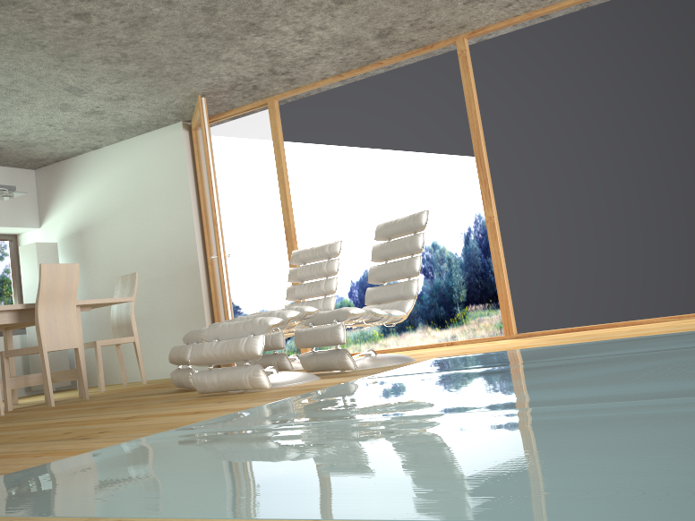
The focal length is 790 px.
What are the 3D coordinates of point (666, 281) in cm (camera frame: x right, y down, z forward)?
(222, 14, 565)

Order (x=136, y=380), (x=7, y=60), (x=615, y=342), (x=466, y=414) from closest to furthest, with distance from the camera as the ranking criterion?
(x=466, y=414)
(x=615, y=342)
(x=7, y=60)
(x=136, y=380)

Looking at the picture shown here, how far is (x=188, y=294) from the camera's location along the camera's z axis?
759 cm

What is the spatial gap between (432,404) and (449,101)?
4.20 meters

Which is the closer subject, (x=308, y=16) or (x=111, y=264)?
(x=308, y=16)

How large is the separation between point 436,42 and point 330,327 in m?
2.83

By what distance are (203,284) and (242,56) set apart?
239 centimetres

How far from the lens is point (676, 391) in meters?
2.19

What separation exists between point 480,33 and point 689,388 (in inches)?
181

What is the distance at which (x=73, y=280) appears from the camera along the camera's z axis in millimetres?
5881

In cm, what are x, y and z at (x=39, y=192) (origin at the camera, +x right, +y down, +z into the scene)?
(-342, -75, 866)

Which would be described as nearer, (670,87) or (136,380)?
(670,87)

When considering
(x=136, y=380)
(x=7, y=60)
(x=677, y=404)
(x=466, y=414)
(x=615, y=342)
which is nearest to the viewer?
(x=677, y=404)

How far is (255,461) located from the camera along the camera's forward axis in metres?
1.96

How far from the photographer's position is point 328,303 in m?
6.30

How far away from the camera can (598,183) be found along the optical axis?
587 centimetres

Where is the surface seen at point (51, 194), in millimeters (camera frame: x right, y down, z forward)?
(-3250, -721, 8564)

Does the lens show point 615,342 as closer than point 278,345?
Yes

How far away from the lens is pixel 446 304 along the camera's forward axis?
6462 millimetres

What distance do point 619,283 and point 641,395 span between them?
12.4ft

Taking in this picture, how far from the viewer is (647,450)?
1.49 meters

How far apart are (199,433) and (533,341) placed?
329 cm

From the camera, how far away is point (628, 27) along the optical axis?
576 cm
